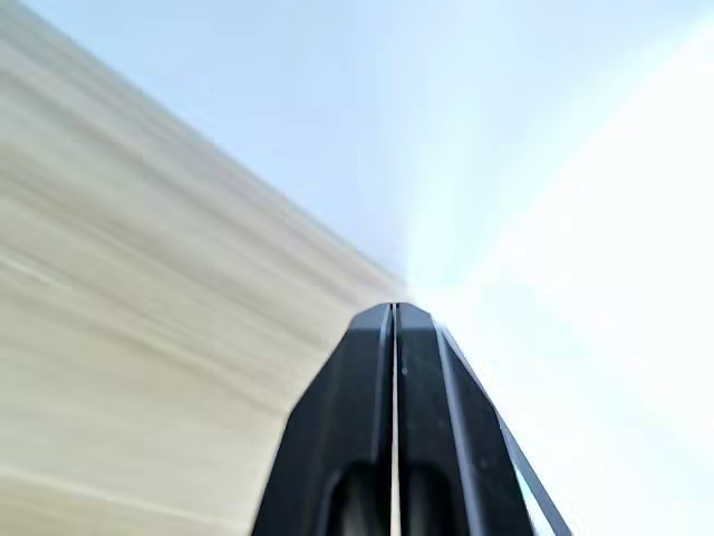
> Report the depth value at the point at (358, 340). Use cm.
7.2
